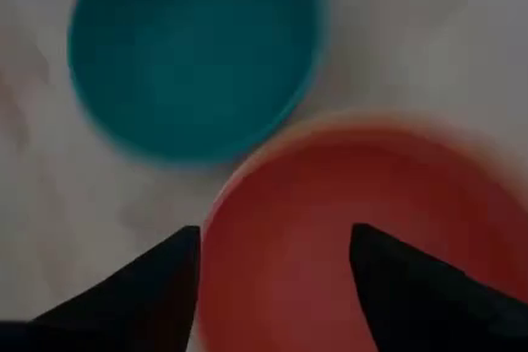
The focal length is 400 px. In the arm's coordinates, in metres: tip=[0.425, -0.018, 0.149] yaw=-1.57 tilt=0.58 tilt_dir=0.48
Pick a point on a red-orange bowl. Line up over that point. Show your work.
Red-orange bowl: at (313, 242)
Spot straight below the gripper: (318, 233)
Offset right in the picture: about -0.003 m
Offset up in the picture: about -0.006 m
Picture right, in the arm's axes = (cos(yaw), sin(yaw)) = (cos(-1.57), sin(-1.57)) = (0.001, -1.000)
Picture up, in the arm's axes = (-sin(yaw), cos(yaw)) = (1.000, 0.001)
Move = offset right * picture right + offset up * picture up = -0.003 * (0.001, -1.000) + (-0.006) * (1.000, 0.001) = (-0.006, 0.003) m
New position = tip + move = (0.425, -0.018) + (-0.006, 0.003) = (0.419, -0.015) m
Distance to move = sqrt((-0.006)^2 + 0.003^2) = 0.007 m
Already lined up (within 0.02 m)? 0.007 < 0.02, so yes
